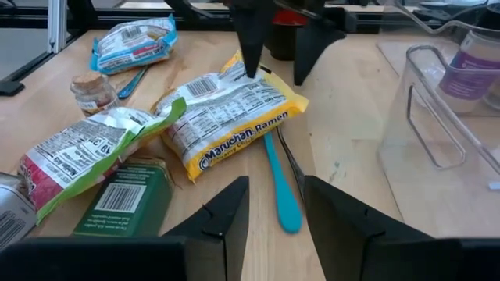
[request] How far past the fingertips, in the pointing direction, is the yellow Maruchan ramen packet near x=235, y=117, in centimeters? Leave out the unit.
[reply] 14.1
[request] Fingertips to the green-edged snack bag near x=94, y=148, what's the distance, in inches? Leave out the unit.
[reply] 5.6
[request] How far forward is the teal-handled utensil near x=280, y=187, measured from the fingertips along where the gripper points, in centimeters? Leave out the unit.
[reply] 10.4
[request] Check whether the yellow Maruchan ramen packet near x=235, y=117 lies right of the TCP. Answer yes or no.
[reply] no
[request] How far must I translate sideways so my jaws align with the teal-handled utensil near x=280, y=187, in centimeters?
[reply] right: 1.6
